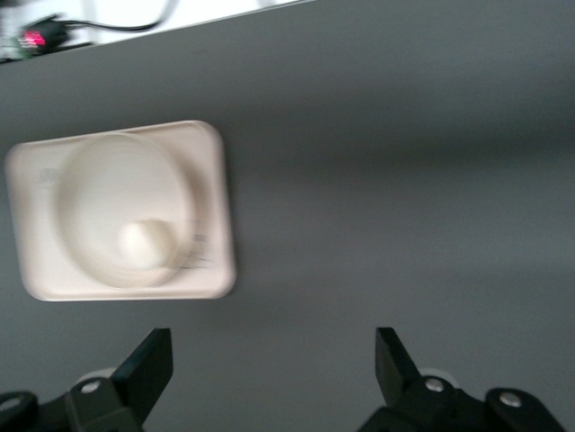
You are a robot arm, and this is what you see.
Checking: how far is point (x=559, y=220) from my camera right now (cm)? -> 36.1
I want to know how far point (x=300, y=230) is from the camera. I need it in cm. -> 41.6
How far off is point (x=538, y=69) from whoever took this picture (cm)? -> 35.2
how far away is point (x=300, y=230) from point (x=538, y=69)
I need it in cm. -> 30.0
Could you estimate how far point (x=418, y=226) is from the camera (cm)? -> 38.9
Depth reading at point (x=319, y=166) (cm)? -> 40.4
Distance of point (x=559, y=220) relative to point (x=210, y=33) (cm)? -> 44.4
